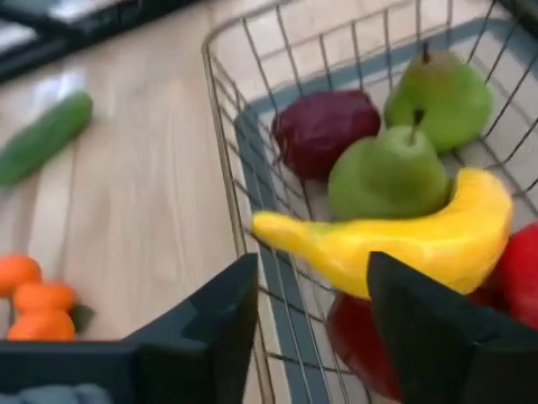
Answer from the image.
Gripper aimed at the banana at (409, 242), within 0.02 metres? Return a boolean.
False
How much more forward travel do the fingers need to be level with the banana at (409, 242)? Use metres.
About 0.03 metres
